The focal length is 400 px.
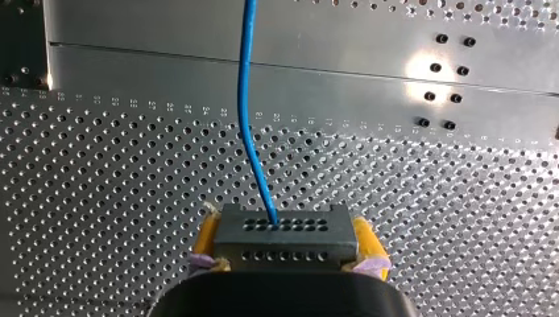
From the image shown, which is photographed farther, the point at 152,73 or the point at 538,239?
the point at 538,239

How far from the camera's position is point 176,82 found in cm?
43.7

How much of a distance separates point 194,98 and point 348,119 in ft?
0.574

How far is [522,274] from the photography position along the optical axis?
513 mm

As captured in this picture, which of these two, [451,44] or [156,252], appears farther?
[156,252]

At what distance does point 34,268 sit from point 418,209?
0.487m

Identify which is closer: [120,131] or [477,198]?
[120,131]

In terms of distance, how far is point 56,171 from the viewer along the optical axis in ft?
1.530

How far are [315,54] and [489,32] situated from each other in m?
0.185

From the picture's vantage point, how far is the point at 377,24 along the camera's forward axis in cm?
42.0

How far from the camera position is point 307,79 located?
0.437 metres

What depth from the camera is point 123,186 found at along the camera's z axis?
1.552 ft

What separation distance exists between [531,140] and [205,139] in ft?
1.236

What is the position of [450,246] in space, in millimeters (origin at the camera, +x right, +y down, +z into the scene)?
(212, 96, 501)

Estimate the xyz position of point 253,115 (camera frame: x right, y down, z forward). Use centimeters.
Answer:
(-3.1, -6.1, 44.8)

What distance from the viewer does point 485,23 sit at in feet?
1.378

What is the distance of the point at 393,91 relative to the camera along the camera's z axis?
0.441m

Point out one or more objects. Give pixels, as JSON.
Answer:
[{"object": "connector", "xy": [284, 229]}]
